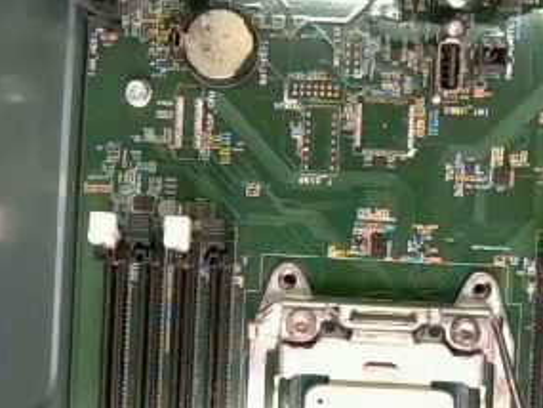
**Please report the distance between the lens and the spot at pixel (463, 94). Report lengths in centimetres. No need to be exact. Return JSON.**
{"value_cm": 22}

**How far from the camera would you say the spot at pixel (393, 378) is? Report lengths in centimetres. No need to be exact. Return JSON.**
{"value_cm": 21}

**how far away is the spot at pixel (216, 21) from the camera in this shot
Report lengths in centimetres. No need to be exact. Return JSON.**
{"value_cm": 22}

